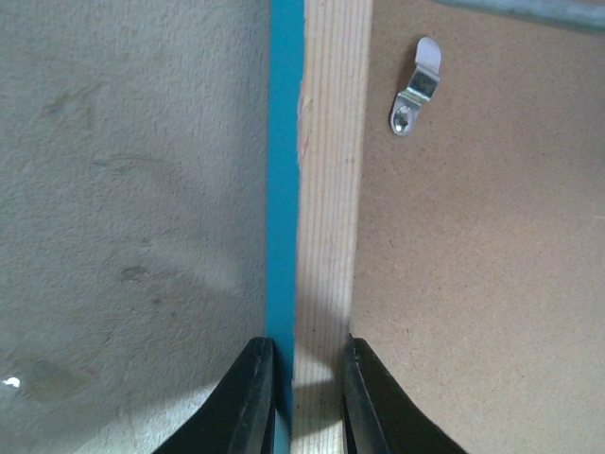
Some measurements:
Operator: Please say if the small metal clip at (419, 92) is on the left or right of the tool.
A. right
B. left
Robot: A.
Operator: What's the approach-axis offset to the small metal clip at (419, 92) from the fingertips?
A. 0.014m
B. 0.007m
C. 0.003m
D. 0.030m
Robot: D.
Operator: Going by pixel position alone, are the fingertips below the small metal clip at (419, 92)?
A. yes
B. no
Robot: A.
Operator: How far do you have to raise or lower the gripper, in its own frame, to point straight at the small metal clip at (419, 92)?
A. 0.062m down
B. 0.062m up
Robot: B.
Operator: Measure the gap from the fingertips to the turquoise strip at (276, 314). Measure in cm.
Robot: 1.7cm
